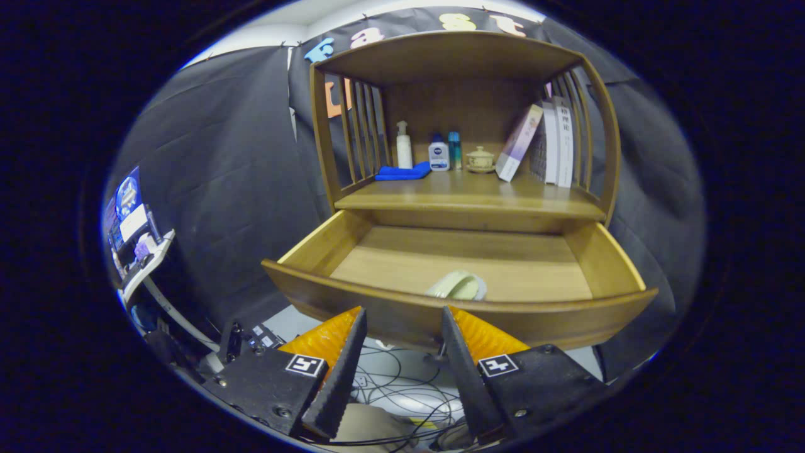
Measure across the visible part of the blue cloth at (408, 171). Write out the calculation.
Actual span ≈ 15.6 cm
Opposite edges: (376, 175), (430, 169)
Span in pixels = √((430 - 376)² + (175 - 169)²) = 54 px
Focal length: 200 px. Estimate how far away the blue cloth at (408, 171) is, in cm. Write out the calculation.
Distance = focal length · actual span / span in pixels = 200 · 15.6 / 54 = 57.8 cm
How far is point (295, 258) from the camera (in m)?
0.28
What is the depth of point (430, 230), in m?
0.48
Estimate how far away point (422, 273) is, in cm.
34.9
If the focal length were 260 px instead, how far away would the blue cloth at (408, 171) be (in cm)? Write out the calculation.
Distance = focal length · actual span / span in pixels = 260 · 15.6 / 54 = 75.1 cm
